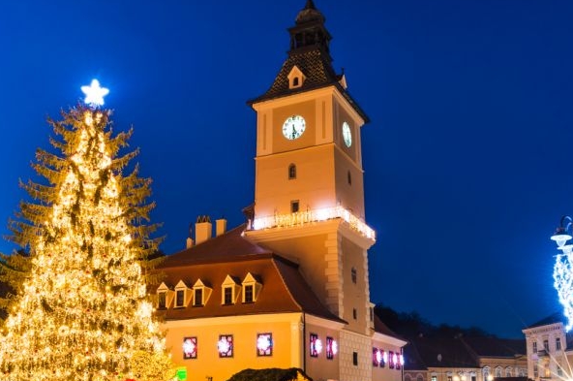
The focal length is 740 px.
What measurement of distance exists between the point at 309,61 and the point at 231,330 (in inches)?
701

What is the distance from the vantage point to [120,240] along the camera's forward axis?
26134 millimetres

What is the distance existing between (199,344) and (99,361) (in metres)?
13.4

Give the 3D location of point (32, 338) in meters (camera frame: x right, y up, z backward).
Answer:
(-8.30, -4.84, -24.39)

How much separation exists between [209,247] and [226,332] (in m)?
8.46

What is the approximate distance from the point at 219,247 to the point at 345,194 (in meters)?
8.10

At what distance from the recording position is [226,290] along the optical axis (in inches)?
1517

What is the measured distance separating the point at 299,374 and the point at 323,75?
63.1 feet

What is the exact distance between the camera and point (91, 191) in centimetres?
2588

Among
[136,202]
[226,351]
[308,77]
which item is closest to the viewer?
[136,202]

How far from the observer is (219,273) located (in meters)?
39.9

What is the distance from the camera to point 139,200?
97.2ft

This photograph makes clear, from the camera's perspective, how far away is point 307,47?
4673 centimetres

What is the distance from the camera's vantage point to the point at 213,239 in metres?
46.4

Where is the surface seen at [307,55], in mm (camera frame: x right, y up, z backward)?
(1297, 8376, -46230)

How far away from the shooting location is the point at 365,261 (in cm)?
4569

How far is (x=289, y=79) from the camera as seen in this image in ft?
150

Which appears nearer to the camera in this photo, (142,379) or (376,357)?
(142,379)

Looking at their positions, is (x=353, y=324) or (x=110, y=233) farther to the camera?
(x=353, y=324)

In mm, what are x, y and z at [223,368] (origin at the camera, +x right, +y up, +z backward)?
(-3144, -8838, -36930)

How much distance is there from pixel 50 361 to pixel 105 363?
1.76 metres

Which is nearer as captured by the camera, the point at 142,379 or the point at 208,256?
the point at 142,379

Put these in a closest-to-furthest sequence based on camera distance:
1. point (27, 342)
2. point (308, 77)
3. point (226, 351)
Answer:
point (27, 342) < point (226, 351) < point (308, 77)
